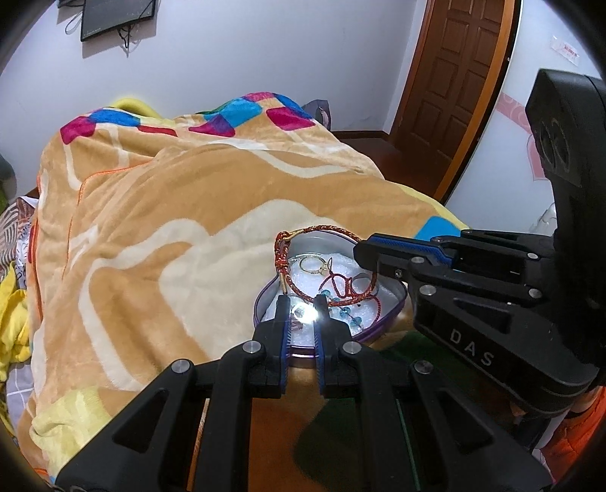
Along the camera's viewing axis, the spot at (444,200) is 108.1 centimetres out.
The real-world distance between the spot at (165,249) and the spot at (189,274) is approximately 3.6 centimetres.
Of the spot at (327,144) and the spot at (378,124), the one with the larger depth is the spot at (378,124).
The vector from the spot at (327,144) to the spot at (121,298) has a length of 54.5 centimetres.
